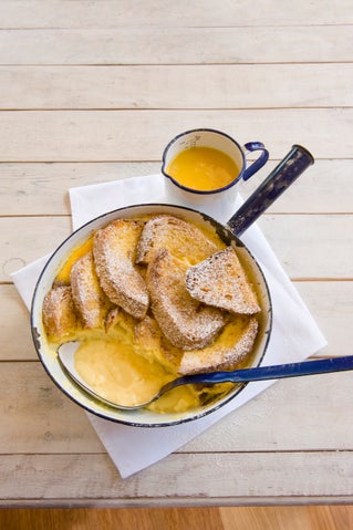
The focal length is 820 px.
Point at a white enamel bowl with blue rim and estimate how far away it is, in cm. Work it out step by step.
Location: (197, 217)
Endpoints: (62, 390), (312, 162)
Apparent span = sqrt((312 - 62)**2 + (390 - 162)**2) = 338 px
Actual span ~ 32.8 cm
Distance = focal length * actual span / apparent span = 820 * 32.8 / 338 = 79.6 cm
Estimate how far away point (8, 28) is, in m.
1.06
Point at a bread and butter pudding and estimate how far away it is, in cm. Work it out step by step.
Location: (153, 309)
Endpoints: (44, 298), (257, 322)
Apparent span = sqrt((257 - 44)**2 + (322 - 298)**2) = 214 px
Actual span ~ 20.9 cm
Distance = focal length * actual span / apparent span = 820 * 20.9 / 214 = 80.1 cm
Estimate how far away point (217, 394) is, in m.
0.79
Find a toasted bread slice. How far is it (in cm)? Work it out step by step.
Location: (179, 304)
Endpoints: (153, 258), (204, 345)
Apparent span = sqrt((204 - 153)**2 + (345 - 258)**2) = 101 px
Actual span ~ 9.7 cm
Distance = focal length * actual span / apparent span = 820 * 9.7 / 101 = 78.8 cm
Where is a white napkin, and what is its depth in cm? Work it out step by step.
Location: (280, 347)
Endpoints: (130, 179), (220, 416)
Apparent span = sqrt((220 - 130)**2 + (416 - 179)**2) = 254 px
Actual span ~ 27.3 cm
Distance = focal length * actual span / apparent span = 820 * 27.3 / 254 = 88.1 cm
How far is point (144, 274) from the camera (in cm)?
81.6
